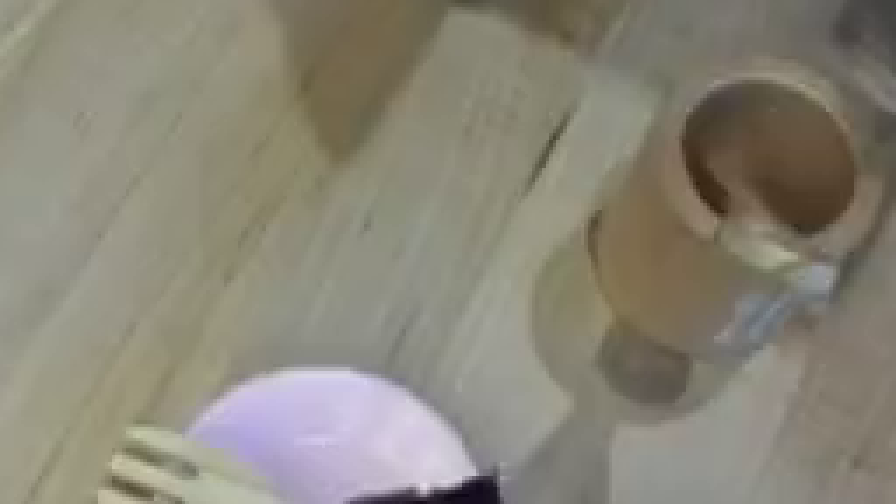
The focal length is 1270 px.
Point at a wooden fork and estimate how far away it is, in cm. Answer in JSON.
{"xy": [187, 495], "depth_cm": 29.1}
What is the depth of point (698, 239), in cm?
30.0
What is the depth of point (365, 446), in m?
0.317
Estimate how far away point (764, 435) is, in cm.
34.4
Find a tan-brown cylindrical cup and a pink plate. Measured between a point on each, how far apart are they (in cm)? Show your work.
Tan-brown cylindrical cup: at (684, 278), depth ≈ 31.7 cm
Pink plate: at (327, 425), depth ≈ 31.7 cm
Gap in the image plane ≈ 9.6 cm
Depth gap = 31.7 − 31.7 = 0.0 cm
Total distance = √(gap in the image plane² + depth gap²) = √(9.6² + 0.0²) = 9.6 cm
